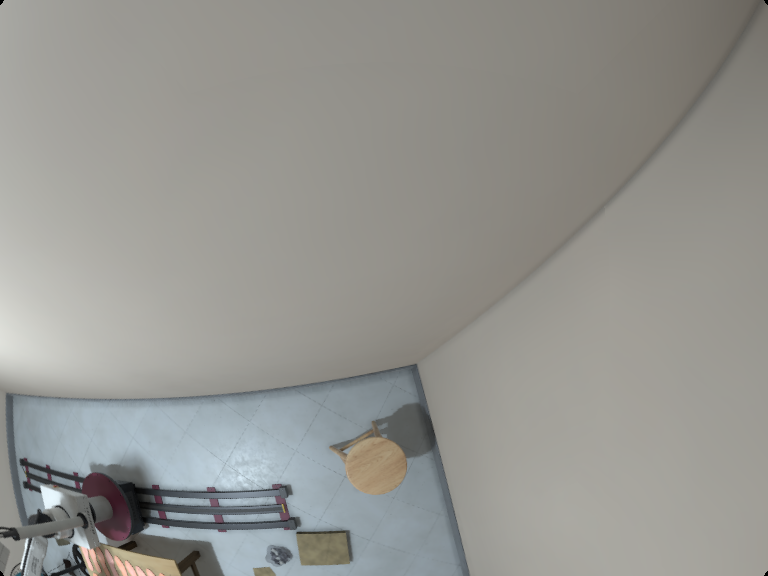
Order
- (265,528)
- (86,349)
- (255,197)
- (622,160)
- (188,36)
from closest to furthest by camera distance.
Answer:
(188,36), (255,197), (622,160), (86,349), (265,528)

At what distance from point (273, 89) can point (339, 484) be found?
1.847m

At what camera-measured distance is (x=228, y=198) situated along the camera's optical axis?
0.272m

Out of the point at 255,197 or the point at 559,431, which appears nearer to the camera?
the point at 255,197

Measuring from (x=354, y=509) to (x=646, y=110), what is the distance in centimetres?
204.2

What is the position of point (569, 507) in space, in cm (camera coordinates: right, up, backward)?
(55.1, -65.1, -54.8)

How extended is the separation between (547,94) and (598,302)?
48.2 centimetres

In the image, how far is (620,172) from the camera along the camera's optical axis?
0.363m

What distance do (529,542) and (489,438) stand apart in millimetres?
497

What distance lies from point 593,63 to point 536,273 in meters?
0.596

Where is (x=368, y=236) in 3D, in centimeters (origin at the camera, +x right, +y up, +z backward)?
(-2.2, 7.4, -40.8)

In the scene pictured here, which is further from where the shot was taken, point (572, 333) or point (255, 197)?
point (572, 333)

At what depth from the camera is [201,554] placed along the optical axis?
99.5cm

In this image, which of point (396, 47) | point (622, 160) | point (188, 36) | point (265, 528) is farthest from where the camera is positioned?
point (265, 528)

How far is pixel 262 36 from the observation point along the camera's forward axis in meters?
0.136

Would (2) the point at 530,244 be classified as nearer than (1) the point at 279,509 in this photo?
Yes

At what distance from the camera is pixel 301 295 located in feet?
1.737

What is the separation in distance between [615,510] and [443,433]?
3.685ft

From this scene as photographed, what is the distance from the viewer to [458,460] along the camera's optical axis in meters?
1.287

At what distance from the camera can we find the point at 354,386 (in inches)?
68.20

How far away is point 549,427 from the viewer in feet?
2.215

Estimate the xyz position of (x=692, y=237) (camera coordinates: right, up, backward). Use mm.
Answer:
(522, 85, -277)

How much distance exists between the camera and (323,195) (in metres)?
0.312
